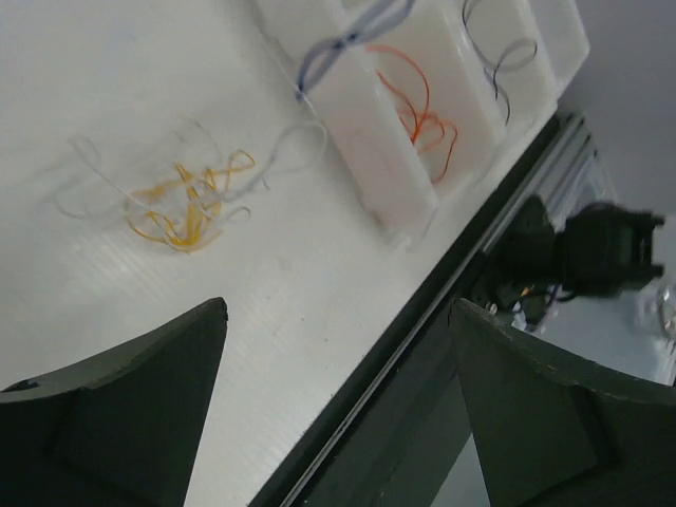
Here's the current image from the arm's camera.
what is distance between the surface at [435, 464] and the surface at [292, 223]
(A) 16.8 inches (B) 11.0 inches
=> B
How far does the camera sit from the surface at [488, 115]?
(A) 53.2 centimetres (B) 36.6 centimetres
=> B
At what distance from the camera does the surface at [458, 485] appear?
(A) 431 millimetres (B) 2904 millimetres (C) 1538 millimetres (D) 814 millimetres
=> A
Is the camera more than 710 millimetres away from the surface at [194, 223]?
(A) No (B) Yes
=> A
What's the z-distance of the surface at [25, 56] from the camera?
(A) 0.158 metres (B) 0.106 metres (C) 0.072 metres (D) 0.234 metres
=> D
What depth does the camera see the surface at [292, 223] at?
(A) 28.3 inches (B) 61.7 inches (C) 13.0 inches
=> C
